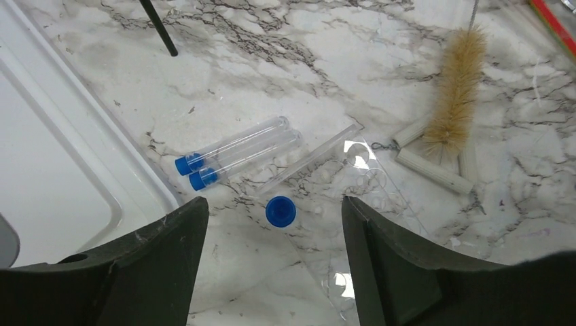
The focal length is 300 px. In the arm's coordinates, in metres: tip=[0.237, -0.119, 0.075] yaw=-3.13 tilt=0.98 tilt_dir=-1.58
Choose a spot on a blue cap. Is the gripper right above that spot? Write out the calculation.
Blue cap: pixel (200, 181)
Where the gripper would land: (276, 202)
Offset right in the picture ≈ -0.052 m
Offset up in the picture ≈ 0.015 m
Picture right, in the arm's axes = (cos(yaw), sin(yaw)) = (cos(-3.13), sin(-3.13)) = (-1.000, -0.012)
Picture up, in the arm's axes = (-sin(yaw), cos(yaw)) = (0.012, -1.000)
Move = offset right · picture right + offset up · picture up = -0.052 · (-1.000, -0.012) + 0.015 · (0.012, -1.000) = (0.052, -0.014) m
Goal = tip + move = (0.237, -0.119) + (0.052, -0.014) = (0.289, -0.133) m
Length of the move = √(0.052² + (-0.014)²) = 0.054 m
Lined up (within 0.02 m)? 0.054 ≥ 0.02, so no
